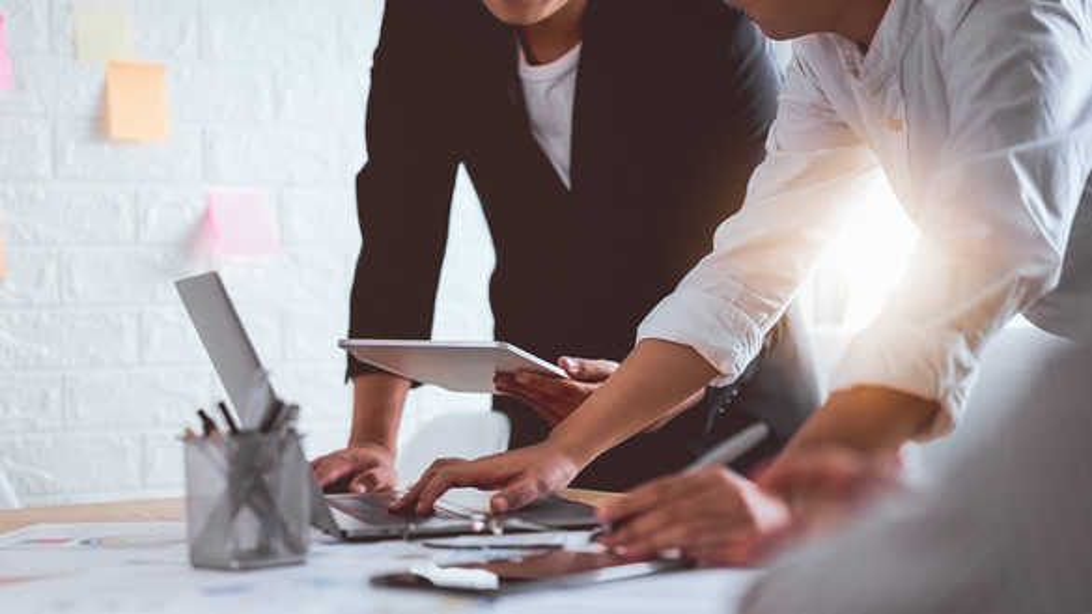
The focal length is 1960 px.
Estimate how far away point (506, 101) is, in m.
2.209
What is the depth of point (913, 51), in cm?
161.3
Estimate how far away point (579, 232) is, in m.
2.209
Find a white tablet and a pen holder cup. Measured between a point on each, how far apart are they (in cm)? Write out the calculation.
White tablet: pixel (448, 361), depth ≈ 177.9 cm
Pen holder cup: pixel (247, 501), depth ≈ 140.0 cm
Offset in the image plane ≈ 15.4 cm
Depth offset = 177.9 - 140.0 = 37.9 cm
Total distance = √(offset in the image plane² + depth offset²) = √(15.4² + 37.9²) = 40.9 cm
